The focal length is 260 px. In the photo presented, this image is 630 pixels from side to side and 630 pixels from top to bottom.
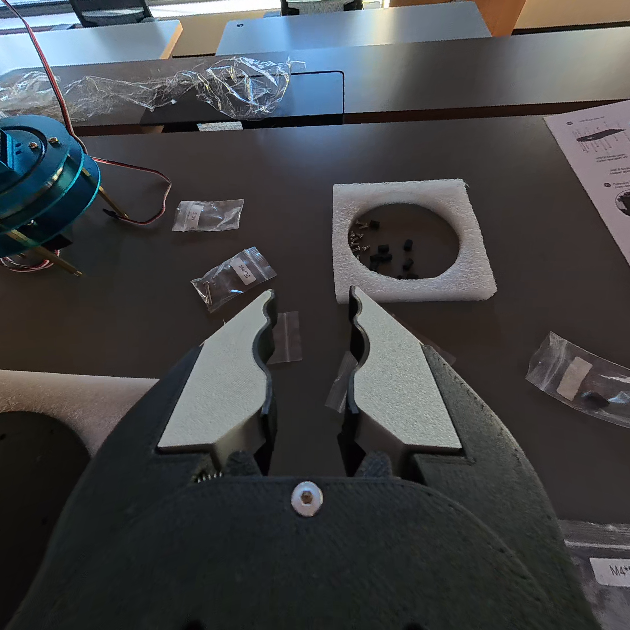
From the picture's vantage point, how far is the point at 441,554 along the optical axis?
4.3cm

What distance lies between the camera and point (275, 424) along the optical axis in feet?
0.516

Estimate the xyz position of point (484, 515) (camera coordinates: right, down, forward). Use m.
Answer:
(0.033, 0.039, 0.051)

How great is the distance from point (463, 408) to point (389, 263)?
16.6 centimetres

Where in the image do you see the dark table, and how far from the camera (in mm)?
(341, 160), 277 mm

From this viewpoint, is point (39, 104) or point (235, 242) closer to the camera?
point (235, 242)

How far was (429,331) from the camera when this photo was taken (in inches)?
7.64

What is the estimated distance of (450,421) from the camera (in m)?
0.068

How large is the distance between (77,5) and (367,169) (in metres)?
2.630

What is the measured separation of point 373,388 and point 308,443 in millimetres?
112

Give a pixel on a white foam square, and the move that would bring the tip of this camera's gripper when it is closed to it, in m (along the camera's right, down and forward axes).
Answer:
[412,194], offset (0.088, -0.094, 0.084)

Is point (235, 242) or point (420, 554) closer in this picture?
point (420, 554)

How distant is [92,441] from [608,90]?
0.591 meters

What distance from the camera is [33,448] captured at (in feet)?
0.566

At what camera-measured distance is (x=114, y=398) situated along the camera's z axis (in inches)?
7.26

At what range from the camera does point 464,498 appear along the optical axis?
0.176 ft

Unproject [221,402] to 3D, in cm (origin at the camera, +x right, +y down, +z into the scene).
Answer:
(-2.6, 2.4, 7.3)

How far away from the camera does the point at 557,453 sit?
157 mm

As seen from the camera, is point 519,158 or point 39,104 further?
point 39,104

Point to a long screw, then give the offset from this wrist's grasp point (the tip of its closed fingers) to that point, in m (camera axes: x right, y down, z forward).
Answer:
(209, 293), offset (-0.087, -0.004, 0.066)
